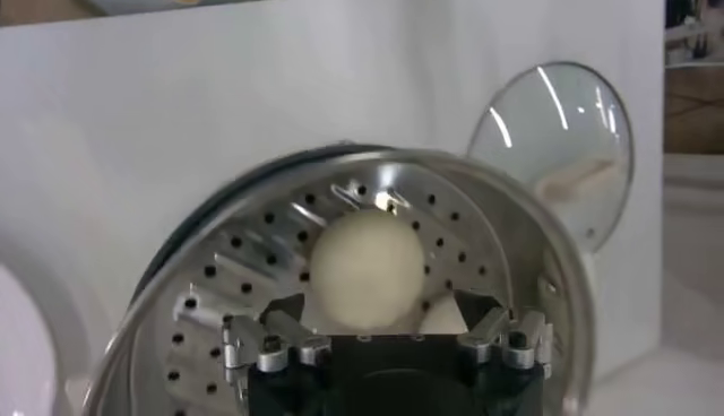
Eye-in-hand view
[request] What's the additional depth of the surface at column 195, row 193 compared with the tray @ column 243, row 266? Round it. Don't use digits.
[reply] twelve centimetres
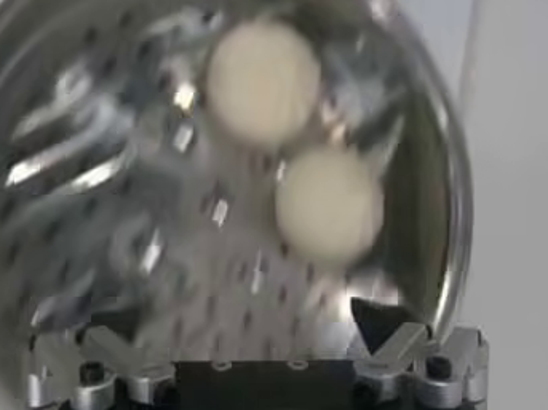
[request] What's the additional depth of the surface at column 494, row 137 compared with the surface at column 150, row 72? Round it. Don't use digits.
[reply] thirty-two centimetres
